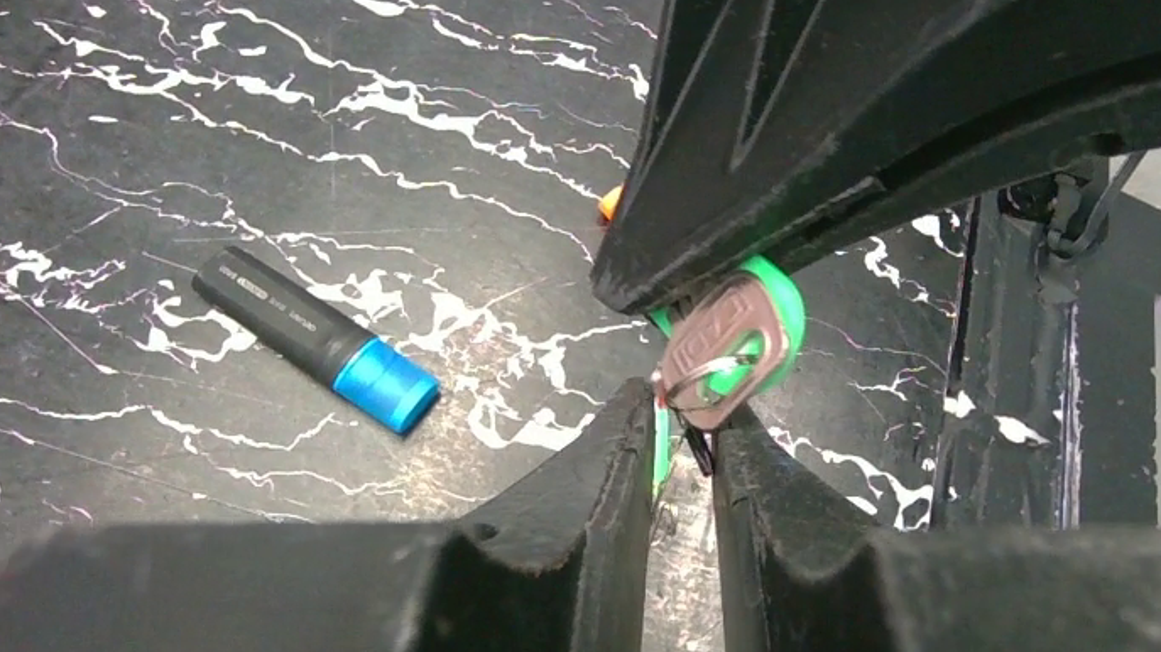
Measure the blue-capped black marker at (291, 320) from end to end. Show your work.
Actual size ≈ 10.7 cm
Opposite edges: (206, 261), (423, 411)
Size in the image = sqrt((423 - 206)^2 + (411 - 261)^2) = 264 px
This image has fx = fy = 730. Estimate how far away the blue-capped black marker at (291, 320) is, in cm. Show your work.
Depth = focal length * actual size / size in the image = 730 * 10.7 / 264 = 29.6 cm
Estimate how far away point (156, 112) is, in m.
0.321
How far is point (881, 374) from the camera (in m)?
0.365
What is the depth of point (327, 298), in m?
0.310
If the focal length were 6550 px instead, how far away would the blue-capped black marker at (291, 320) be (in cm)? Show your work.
Depth = focal length * actual size / size in the image = 6550 * 10.7 / 264 = 265.5 cm
